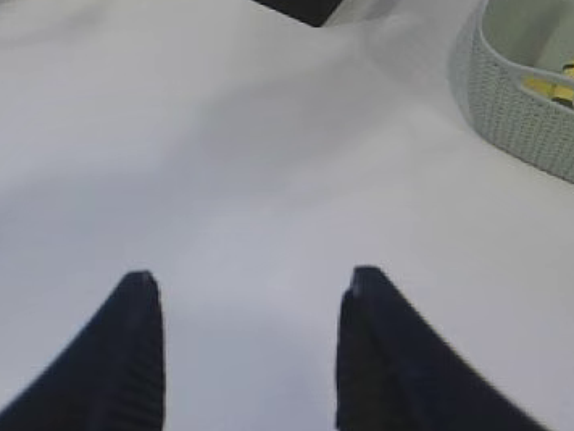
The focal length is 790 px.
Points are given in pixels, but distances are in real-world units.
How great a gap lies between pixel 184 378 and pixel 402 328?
377 millimetres

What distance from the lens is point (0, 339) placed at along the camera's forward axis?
0.470 meters

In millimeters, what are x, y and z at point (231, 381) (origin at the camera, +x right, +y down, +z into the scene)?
(-32, 93, 460)

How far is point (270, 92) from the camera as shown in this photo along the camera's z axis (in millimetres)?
580

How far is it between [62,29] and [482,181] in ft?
1.118

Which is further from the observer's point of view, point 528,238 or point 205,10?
point 205,10

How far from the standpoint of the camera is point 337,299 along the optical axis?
49.0cm

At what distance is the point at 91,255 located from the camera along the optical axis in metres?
0.501

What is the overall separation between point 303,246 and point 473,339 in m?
0.115

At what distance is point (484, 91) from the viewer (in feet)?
1.697

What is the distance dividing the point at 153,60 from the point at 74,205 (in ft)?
0.458

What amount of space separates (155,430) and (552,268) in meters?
0.433

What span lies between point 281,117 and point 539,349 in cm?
22.8

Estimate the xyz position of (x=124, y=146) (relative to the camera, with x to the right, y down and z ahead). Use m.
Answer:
(-0.114, -0.048, 0.549)

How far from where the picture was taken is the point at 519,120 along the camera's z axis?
51.0 cm

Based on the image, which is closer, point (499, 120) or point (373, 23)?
point (499, 120)

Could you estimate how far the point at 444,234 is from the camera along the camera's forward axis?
51.7 cm

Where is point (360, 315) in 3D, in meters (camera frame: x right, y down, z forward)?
(0.009, 0.013, 0.104)

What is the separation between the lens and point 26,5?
0.624 metres

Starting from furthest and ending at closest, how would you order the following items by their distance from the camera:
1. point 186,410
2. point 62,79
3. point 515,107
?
point 62,79
point 515,107
point 186,410

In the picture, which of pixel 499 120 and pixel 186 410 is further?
pixel 499 120

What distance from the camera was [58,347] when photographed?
0.469 m

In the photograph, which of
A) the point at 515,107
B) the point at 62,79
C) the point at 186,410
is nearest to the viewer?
the point at 186,410
